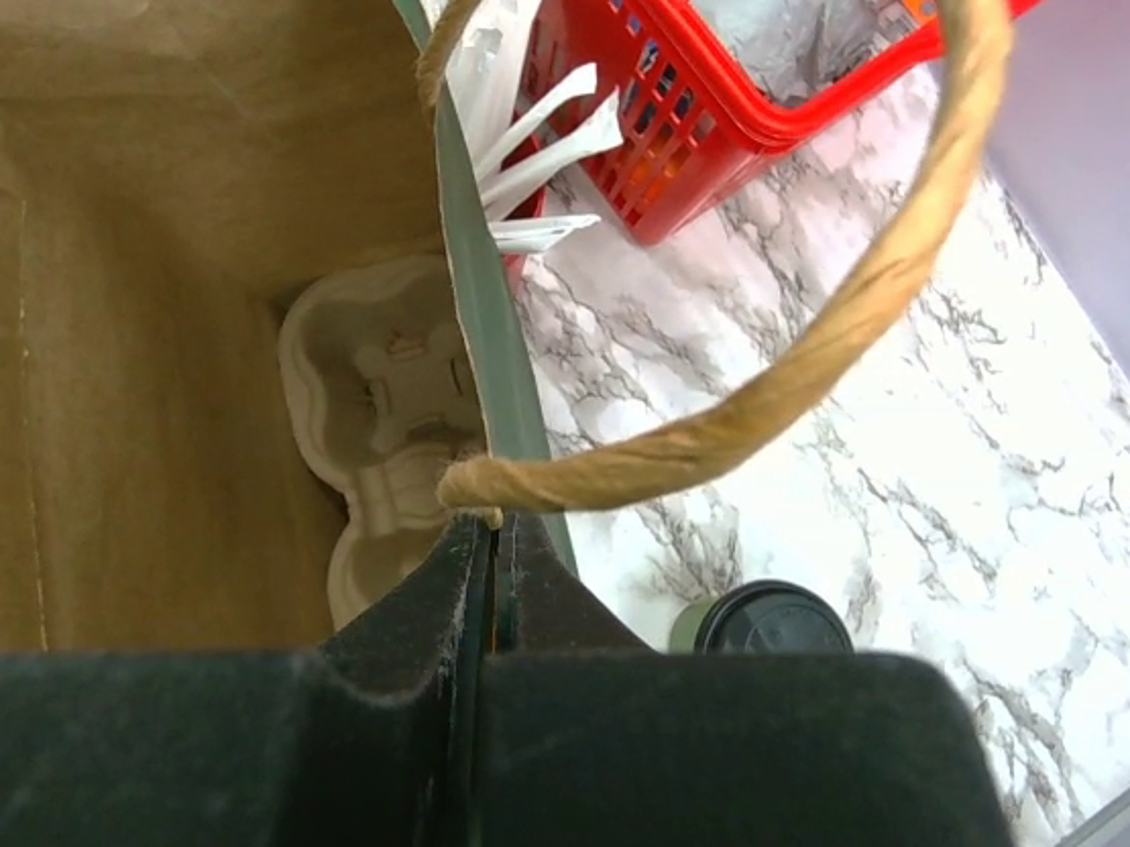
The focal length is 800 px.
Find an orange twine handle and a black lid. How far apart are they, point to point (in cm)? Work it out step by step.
Orange twine handle: pixel (695, 448), depth ≈ 8.5 cm
Black lid: pixel (766, 615), depth ≈ 42.9 cm
Gap across the image ≈ 15.1 cm
Depth gap = 42.9 - 8.5 = 34.4 cm
Straight-line distance = √(gap across the image² + depth gap²) = √(15.1² + 34.4²) = 37.6 cm
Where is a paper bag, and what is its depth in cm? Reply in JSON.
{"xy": [151, 123], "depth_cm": 22.7}
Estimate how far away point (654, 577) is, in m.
0.542
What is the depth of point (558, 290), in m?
0.570
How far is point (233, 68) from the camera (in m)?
0.216
